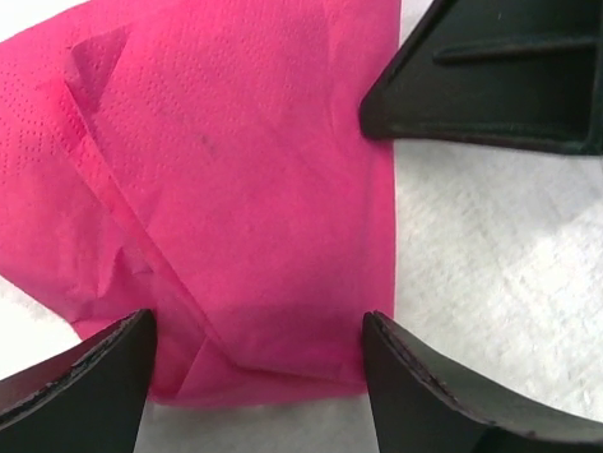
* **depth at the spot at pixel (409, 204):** 18.1cm.
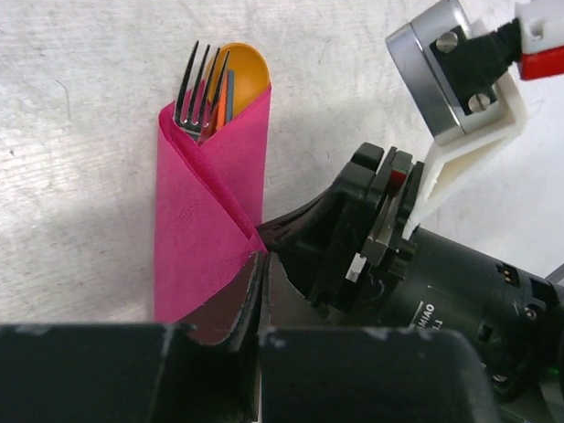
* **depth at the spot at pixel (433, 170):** 11.3cm.
